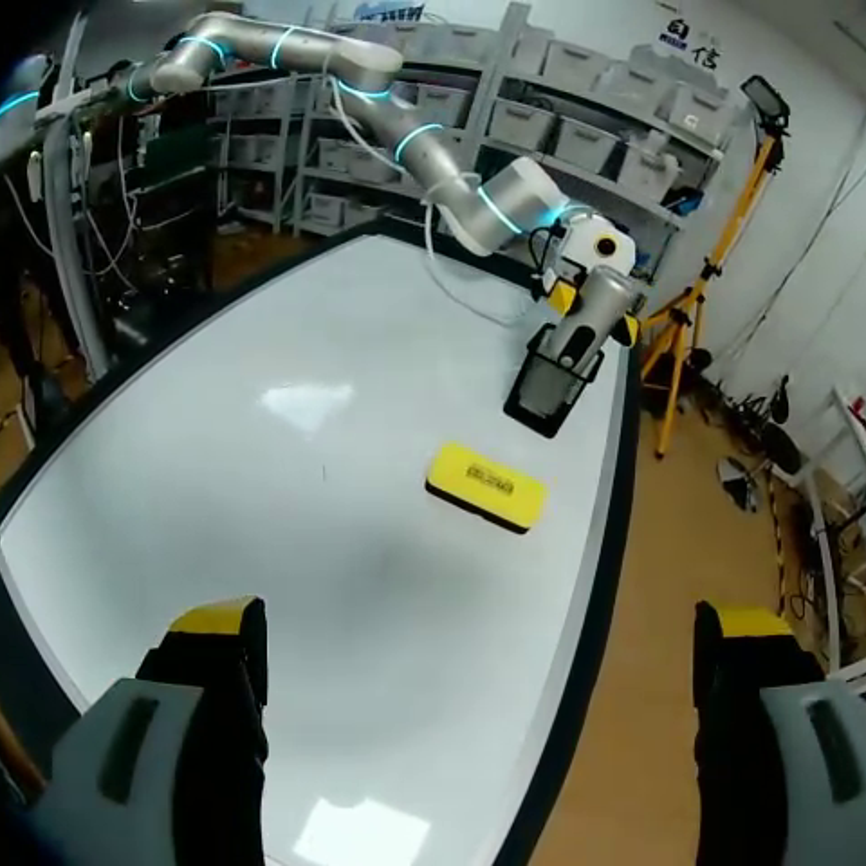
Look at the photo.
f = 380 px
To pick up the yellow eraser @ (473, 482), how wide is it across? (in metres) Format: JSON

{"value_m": 0.052}

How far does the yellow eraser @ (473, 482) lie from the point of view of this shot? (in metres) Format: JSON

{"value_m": 0.344}

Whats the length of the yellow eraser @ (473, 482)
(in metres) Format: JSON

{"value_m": 0.107}

